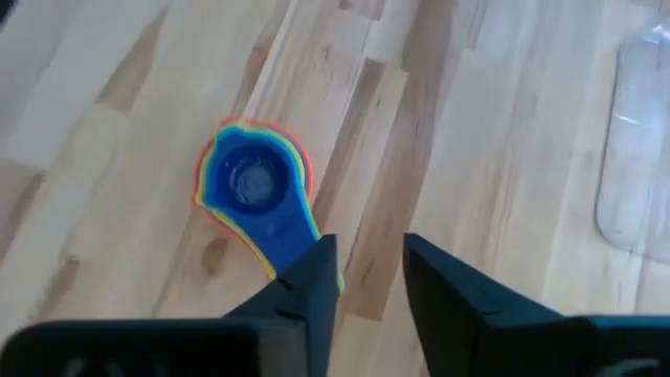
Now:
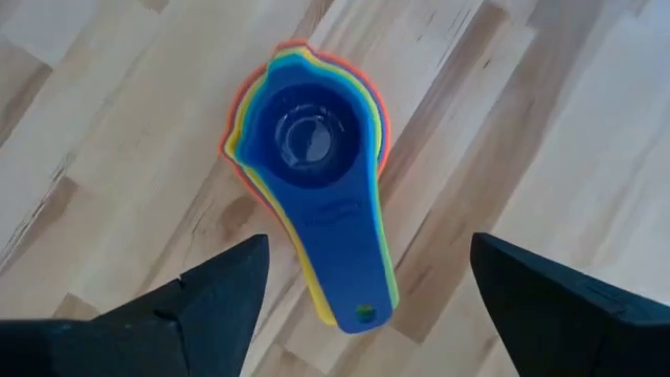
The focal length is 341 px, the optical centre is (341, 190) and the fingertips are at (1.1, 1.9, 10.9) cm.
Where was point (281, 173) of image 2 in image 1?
[239, 209]
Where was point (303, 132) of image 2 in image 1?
[249, 178]
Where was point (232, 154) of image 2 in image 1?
[201, 203]
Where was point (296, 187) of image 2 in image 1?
[252, 216]
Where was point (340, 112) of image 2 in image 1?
[272, 159]
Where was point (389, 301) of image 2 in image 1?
[338, 288]
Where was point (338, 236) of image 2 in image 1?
[288, 243]
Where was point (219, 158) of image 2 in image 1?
[192, 212]
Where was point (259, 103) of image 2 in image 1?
[214, 164]
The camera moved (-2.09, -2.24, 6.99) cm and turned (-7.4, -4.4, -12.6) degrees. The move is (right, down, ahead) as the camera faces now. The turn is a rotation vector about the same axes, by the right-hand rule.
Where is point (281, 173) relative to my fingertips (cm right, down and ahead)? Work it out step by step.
In image 1: (239, 209)
Lens distortion: small
Corrected for the turn = (239, 209) rotated by (7.4, 4.4, 12.6) degrees = (269, 146)
Disparity in y = 146 - 173 = -27 px
Pixels from centre = 146 - 190 = -44 px
Depth = (focal length · move down - pixels from centre · move ahead) / disparity = (341 · (-2.24) - (-44) · 6.99) / (-27) = (-763.84 - (-307.56)) / (-27) = -456.28 / (-27) = 16.9 cm
Right of the camera = (x - centre x) · depth / focal length = (281 - 341) · 16.9 / 341 = -3.0 cm
Down from the camera = (y - centre y) · depth / focal length = (173 - 190) · 16.9 / 341 = -0.8 cm
Offset = (right, down, depth) - fingertips = (-3.0, -0.8, 16.9) - (1.1, 1.9, 10.9) = (-4.1, -2.7, 6.0) cm
Is that point where the fingertips would close? no
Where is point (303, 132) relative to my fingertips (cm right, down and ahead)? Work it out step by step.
In image 1: (249, 178)
Lens distortion: small
Corrected for the turn = (249, 178) rotated by (7.4, 4.4, 12.6) degrees = (285, 117)
Disparity in x = 285 - 303 = -18 px
Pixels from centre = 285 - 341 = -56 px
Depth = (focal length · move right - pixels from centre · move ahead) / disparity = (341 · (-2.09) - (-56) · 6.99) / (-18) = (-712.69 - (-391.44)) / (-18) = -321.25 / (-18) = 17.8 cm
Right of the camera = (x - centre x) · depth / focal length = (303 - 341) · 17.8 / 341 = -2.0 cm
Down from the camera = (y - centre y) · depth / focal length = (132 - 190) · 17.8 / 341 = -3.0 cm
Offset = (right, down, depth) - fingertips = (-2.0, -3.0, 17.8) - (1.1, 1.9, 10.9) = (-3.1, -4.9, 6.9) cm
Is that point where the fingertips would close? no
